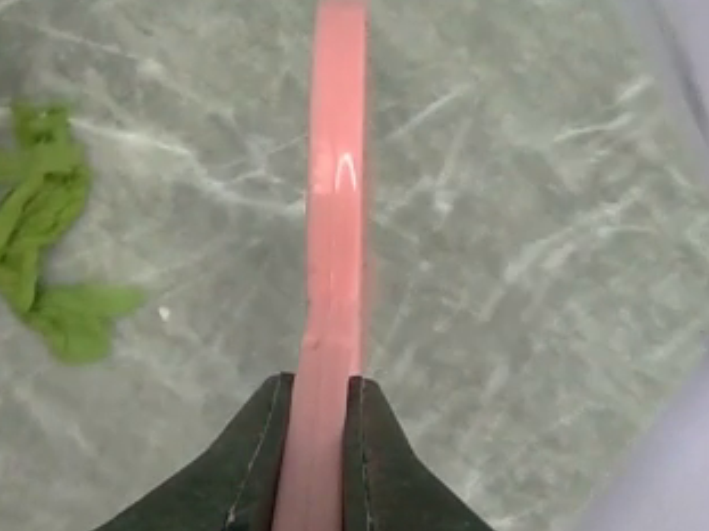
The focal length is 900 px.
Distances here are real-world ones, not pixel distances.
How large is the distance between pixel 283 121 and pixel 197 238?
60 mm

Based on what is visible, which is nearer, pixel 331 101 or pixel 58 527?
pixel 331 101

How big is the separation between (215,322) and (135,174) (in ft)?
0.227

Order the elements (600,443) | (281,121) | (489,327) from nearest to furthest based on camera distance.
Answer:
(281,121) → (489,327) → (600,443)

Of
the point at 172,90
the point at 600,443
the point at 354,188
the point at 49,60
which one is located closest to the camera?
the point at 354,188

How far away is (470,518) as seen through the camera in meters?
0.087

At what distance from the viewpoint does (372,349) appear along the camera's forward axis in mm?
412

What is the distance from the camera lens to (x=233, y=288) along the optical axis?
1.217 ft

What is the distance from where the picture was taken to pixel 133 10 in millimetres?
332

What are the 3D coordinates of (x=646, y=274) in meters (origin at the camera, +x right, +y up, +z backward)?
(0.163, -0.005, -0.503)

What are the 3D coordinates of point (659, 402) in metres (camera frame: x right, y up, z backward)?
(0.181, -0.081, -0.530)

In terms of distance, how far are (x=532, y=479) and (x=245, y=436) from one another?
397mm

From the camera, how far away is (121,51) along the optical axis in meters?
0.332

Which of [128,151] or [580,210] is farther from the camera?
[580,210]

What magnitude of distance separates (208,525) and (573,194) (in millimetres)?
404

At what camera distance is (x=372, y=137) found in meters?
0.394

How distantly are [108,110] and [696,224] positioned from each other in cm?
34.5

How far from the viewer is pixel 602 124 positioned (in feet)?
1.530

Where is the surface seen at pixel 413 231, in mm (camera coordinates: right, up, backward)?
(27, 16, -414)

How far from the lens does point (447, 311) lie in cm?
43.2

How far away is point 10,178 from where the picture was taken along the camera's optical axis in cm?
31.2

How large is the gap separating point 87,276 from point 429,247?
6.26 inches

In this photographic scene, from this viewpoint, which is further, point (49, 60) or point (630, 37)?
point (630, 37)
